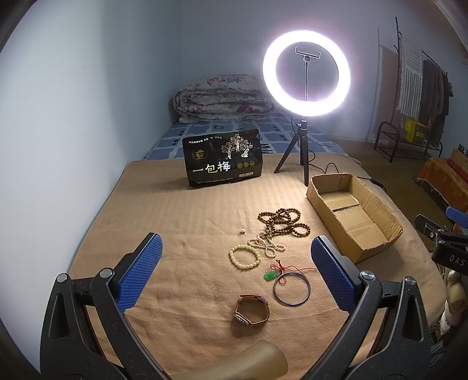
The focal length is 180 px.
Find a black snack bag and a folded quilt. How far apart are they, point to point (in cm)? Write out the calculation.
Black snack bag: at (224, 158), depth ≈ 52.8 cm
Folded quilt: at (222, 98), depth ≈ 112.2 cm
Gap across the image ≈ 50.8 cm
Depth gap = 112.2 - 52.8 = 59.4 cm
Distance = √(gap across the image² + depth gap²) = √(50.8² + 59.4²) = 78.2 cm
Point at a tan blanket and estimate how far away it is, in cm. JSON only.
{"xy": [181, 222], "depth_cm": 42.0}
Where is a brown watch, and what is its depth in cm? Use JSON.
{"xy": [251, 310], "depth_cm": 24.9}
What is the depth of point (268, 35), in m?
1.18
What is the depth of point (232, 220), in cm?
42.6
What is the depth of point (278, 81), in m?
0.42
